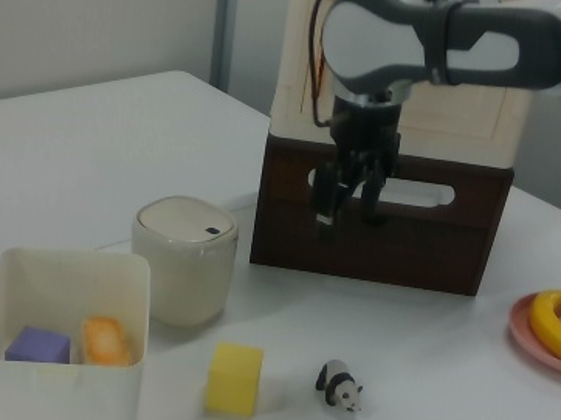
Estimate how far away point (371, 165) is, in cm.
108.4
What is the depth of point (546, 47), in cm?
71.4
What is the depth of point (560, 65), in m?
0.714
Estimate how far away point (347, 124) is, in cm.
102.4
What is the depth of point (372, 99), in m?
0.992
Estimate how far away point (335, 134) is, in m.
1.043
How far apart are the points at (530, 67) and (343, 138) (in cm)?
32.4
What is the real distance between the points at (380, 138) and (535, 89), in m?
0.293
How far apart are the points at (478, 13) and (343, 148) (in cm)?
30.1
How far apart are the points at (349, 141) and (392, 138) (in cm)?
4.9
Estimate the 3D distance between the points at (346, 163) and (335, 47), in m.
0.203
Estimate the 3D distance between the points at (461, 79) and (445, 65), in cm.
1.8
